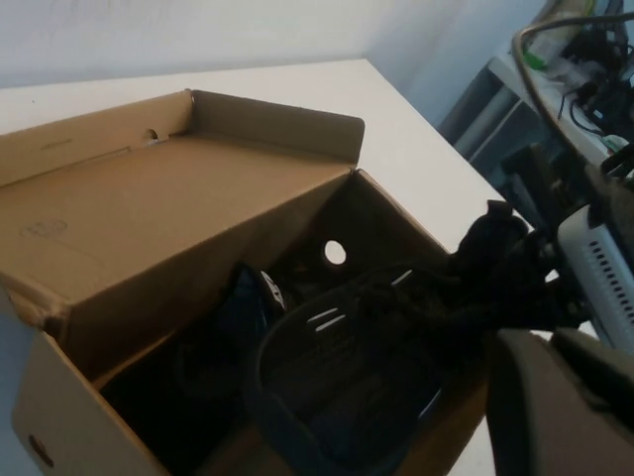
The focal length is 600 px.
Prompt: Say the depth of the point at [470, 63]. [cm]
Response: About 129.7cm

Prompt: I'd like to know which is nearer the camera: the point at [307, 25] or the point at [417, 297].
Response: The point at [417, 297]

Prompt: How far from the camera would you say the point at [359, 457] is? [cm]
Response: About 25.2cm

